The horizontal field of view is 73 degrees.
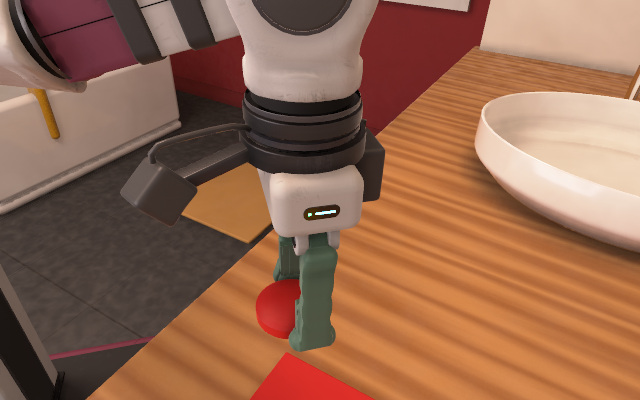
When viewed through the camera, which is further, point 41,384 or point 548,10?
point 548,10

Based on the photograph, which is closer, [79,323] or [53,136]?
[79,323]

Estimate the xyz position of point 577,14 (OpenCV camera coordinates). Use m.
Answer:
(0.812, -0.585, 1.374)

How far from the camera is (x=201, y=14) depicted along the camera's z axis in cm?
24.0

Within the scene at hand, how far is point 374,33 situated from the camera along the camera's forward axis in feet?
8.289

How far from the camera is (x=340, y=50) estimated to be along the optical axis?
189 millimetres

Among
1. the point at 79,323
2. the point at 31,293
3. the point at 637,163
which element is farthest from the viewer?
the point at 31,293

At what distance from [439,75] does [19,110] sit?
84.53 inches

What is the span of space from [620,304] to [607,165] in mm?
394

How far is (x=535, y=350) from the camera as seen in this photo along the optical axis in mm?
515

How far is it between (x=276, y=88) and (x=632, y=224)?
0.626m

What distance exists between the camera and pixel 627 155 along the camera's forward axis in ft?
2.967

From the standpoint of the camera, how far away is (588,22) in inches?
53.93

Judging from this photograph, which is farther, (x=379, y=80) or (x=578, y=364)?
(x=379, y=80)

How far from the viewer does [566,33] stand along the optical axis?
1.413 m

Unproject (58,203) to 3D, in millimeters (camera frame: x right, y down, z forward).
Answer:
(-1353, 18, 2256)

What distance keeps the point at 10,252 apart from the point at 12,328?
1.200 m

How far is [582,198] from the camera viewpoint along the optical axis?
640 millimetres

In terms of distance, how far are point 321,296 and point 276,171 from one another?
0.280 feet

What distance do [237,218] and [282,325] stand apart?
190.0cm

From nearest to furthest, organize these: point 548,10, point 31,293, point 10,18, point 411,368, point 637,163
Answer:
point 10,18 → point 411,368 → point 637,163 → point 548,10 → point 31,293

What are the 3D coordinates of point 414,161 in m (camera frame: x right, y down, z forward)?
(0.191, -0.078, 0.882)

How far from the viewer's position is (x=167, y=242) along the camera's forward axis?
202.9 cm
